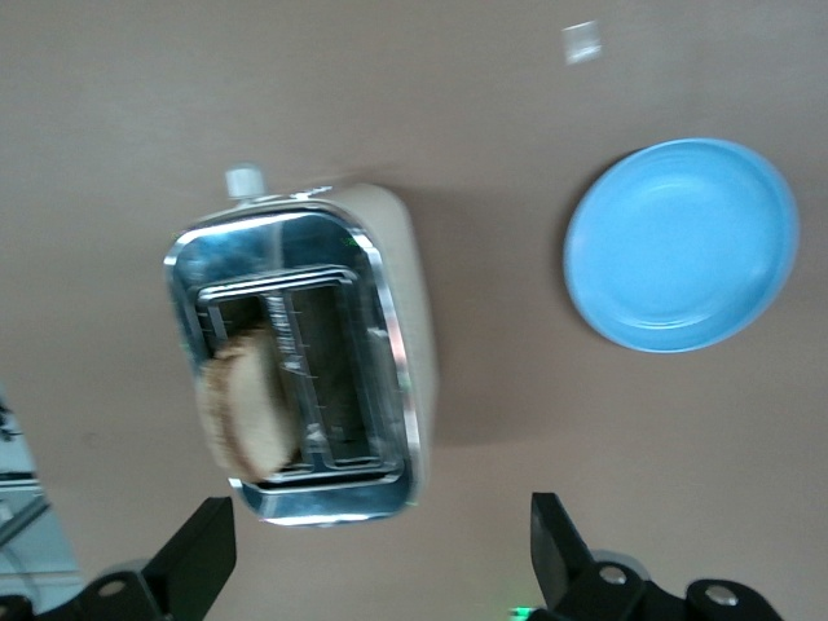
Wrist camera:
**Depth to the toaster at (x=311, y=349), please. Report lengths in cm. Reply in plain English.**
In camera coordinates, the toaster at (x=311, y=349) has a depth of 34 cm.

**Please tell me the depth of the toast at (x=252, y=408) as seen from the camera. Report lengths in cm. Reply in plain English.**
The distance from the camera to the toast at (x=252, y=408) is 33 cm.

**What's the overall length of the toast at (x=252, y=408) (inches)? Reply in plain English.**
The overall length of the toast at (x=252, y=408) works out to 4 in.

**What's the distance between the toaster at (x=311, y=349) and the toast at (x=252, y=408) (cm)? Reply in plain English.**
Between the toaster at (x=311, y=349) and the toast at (x=252, y=408), the distance is 5 cm.

